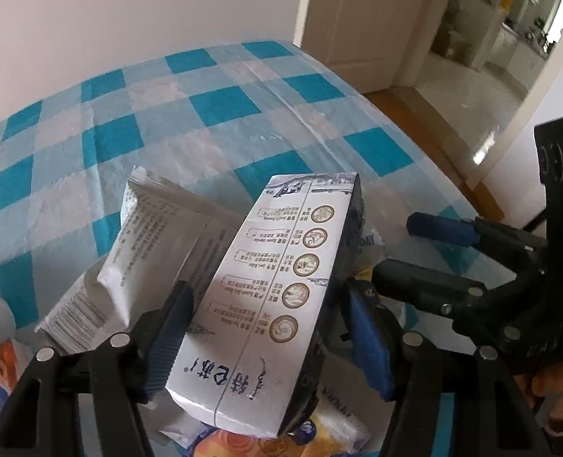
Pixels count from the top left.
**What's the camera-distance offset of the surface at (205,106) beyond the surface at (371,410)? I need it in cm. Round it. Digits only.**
12

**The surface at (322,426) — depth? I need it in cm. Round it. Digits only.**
10

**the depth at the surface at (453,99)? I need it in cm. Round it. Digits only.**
177

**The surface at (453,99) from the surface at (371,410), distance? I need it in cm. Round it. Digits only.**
241

